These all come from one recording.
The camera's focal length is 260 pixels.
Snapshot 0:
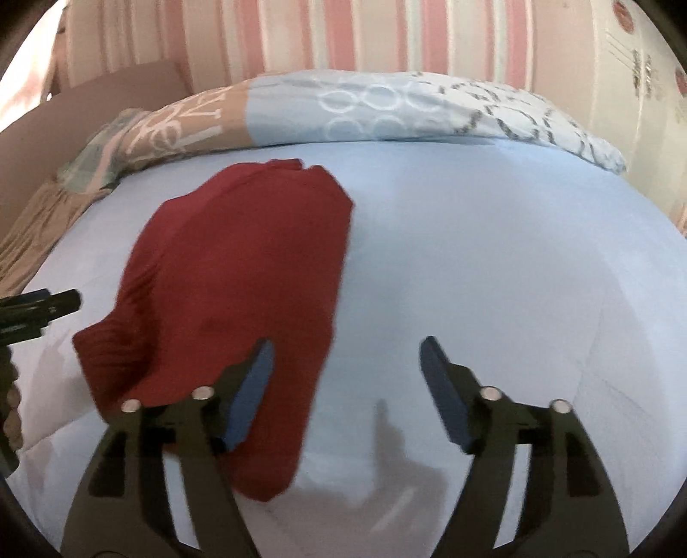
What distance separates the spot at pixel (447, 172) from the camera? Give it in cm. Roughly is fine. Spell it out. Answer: forty-two centimetres
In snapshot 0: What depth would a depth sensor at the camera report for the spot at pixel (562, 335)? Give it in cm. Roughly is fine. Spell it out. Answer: eighteen centimetres
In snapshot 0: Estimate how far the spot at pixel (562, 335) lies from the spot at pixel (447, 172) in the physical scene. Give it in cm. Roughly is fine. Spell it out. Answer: thirty-three centimetres
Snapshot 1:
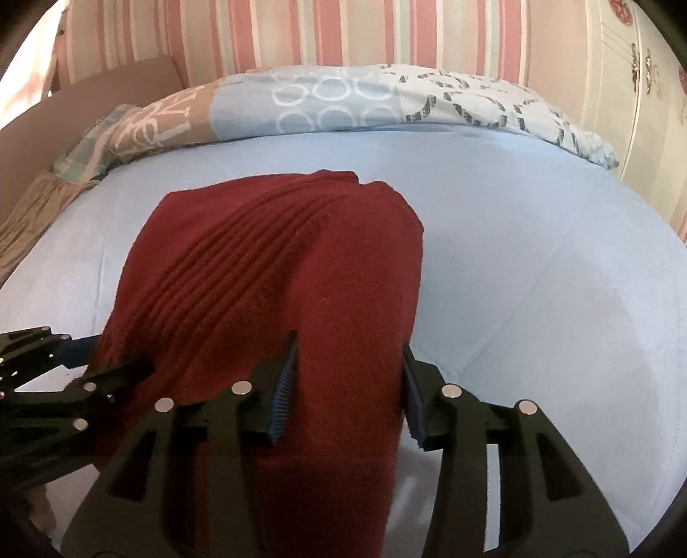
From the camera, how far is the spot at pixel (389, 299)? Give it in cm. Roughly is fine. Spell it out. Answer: eleven centimetres
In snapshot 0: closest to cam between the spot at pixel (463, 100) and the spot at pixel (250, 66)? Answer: the spot at pixel (463, 100)
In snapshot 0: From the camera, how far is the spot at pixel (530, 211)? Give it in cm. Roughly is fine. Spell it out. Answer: thirty-two centimetres
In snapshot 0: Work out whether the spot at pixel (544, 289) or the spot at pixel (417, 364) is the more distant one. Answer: the spot at pixel (544, 289)
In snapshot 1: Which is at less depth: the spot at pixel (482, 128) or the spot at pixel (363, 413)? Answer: the spot at pixel (363, 413)
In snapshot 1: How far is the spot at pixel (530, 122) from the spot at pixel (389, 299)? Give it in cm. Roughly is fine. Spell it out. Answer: seventy-one centimetres
